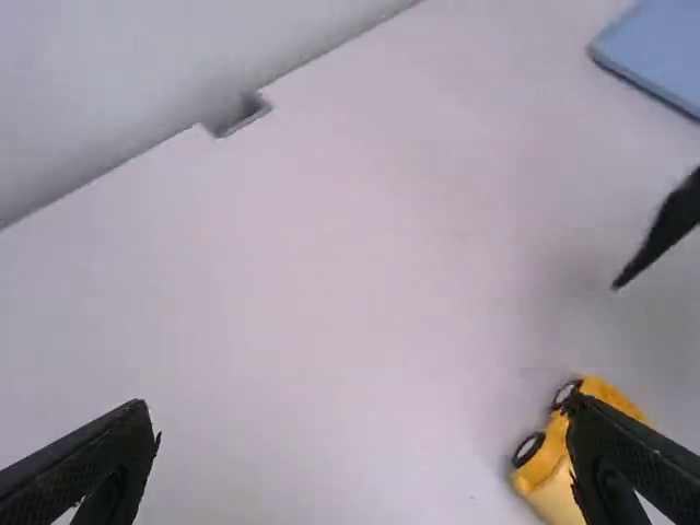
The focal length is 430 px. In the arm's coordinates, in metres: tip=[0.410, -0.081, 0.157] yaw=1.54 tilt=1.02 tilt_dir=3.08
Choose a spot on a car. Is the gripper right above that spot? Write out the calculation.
Car: pixel (540, 476)
Going straight down, the gripper lands at: (345, 492)
Error right in the image ≈ 0.115 m
Error up in the image ≈ 0.008 m
Image right, in the arm's axes = (cos(yaw), sin(yaw)) = (cos(1.54), sin(1.54)) = (0.031, 1.000)
Image up, in the arm's axes = (-sin(yaw), cos(yaw)) = (-1.000, 0.031)
Move = error right × image right + error up × image up = 0.115 × (0.031, 1.000) + 0.008 × (-1.000, 0.031) = (-0.004, 0.115) m
Goal = tip + move = (0.410, -0.081) + (-0.004, 0.115) = (0.406, 0.034) m
Distance to move = √((-0.004)² + 0.115²) = 0.115 m
Lined up (within 0.02 m)? 0.115 ≥ 0.02, so no
